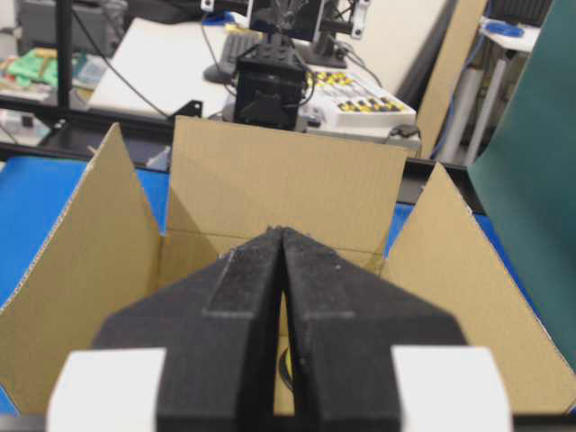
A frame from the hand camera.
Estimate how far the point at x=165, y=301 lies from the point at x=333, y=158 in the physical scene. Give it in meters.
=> Close to 0.380 meters.
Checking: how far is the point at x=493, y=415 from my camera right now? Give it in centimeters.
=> I'd estimate 7.7 centimeters.
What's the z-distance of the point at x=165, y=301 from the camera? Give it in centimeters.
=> It's about 10.5 centimeters away.
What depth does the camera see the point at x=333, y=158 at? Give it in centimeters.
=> It's roughly 47.4 centimeters from the lens.
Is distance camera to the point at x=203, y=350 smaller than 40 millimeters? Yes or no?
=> No.
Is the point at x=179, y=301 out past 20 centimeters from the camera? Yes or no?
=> No.
